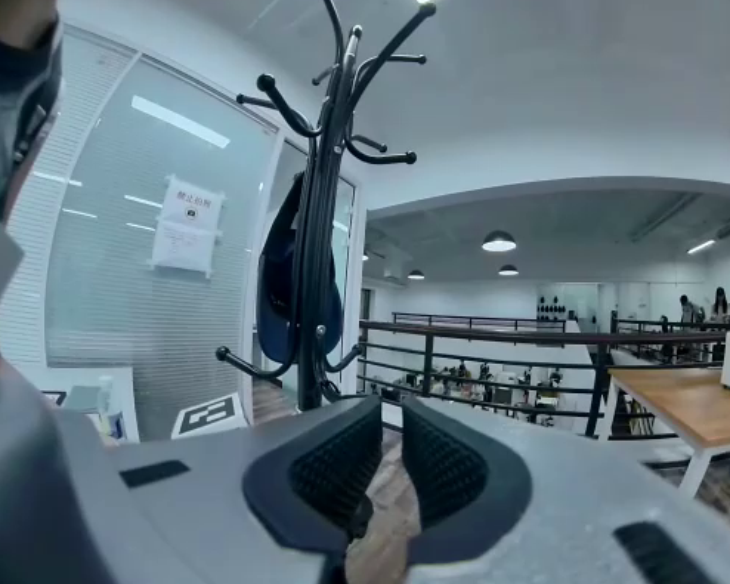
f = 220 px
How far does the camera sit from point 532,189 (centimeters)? 143.0 cm or so.
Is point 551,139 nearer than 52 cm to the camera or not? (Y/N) N
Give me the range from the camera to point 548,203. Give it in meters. Somewhere near 2.567 m.
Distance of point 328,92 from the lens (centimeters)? Looks like 29.1 cm.
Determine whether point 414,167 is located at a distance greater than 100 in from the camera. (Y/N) N
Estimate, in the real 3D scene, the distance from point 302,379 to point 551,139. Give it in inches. 91.5 in or so.
